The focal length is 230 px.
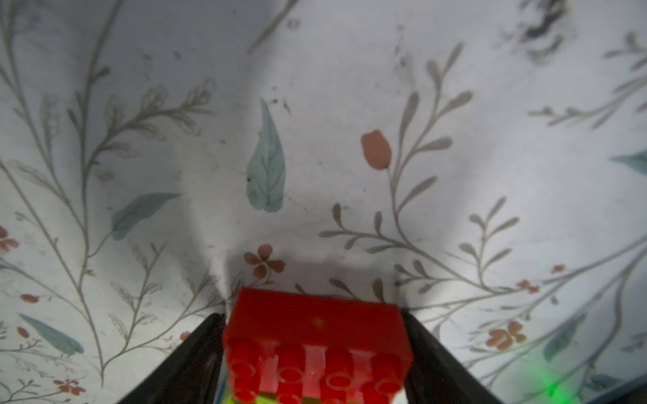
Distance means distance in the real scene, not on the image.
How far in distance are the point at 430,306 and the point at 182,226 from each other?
0.100 meters

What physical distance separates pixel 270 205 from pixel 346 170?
0.027 metres

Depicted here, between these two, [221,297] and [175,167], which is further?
[221,297]

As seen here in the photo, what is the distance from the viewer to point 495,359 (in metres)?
0.103

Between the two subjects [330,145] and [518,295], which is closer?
[330,145]

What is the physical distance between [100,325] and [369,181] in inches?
5.59

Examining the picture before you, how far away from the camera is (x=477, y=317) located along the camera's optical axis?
93 mm

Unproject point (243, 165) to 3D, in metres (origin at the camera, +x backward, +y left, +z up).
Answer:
(-0.070, 0.022, 0.009)

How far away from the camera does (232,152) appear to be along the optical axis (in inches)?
2.67

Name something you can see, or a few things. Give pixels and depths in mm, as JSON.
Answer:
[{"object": "end red brick", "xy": [315, 335], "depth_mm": 78}]

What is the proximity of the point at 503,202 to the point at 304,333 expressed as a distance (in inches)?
2.97

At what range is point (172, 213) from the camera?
79mm

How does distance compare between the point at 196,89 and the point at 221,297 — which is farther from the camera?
the point at 221,297

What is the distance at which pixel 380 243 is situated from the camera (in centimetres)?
7.9

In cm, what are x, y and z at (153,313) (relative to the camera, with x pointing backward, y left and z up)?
(-10.3, 7.3, -4.9)

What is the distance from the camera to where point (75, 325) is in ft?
0.365

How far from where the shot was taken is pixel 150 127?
66mm

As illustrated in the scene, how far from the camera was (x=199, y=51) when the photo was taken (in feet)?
0.187
